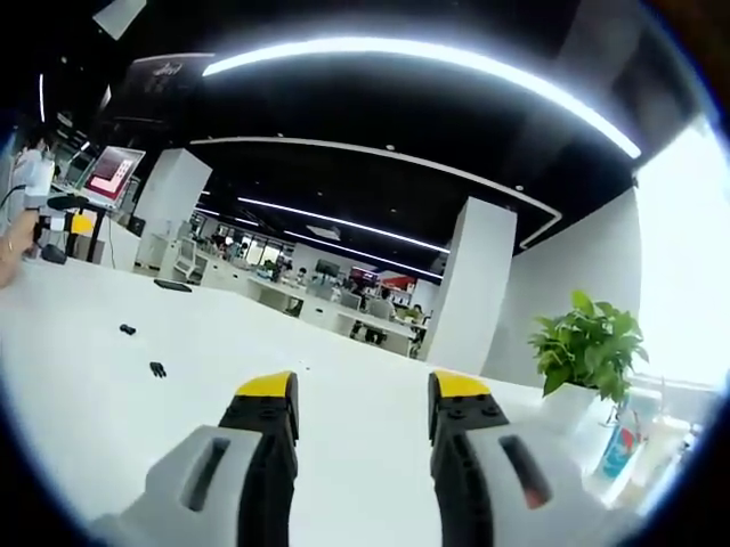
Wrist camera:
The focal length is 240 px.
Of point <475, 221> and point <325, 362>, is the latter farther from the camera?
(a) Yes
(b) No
(b) No
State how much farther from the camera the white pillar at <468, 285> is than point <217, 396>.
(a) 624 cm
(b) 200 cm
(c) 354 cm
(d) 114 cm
(b) 200 cm
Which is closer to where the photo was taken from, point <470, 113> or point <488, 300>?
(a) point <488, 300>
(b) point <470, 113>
(b) point <470, 113>
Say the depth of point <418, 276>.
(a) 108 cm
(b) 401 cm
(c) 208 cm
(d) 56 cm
(b) 401 cm
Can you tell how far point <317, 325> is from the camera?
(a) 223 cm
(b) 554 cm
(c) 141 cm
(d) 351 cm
(a) 223 cm
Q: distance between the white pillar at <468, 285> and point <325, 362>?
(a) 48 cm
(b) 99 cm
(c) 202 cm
(c) 202 cm
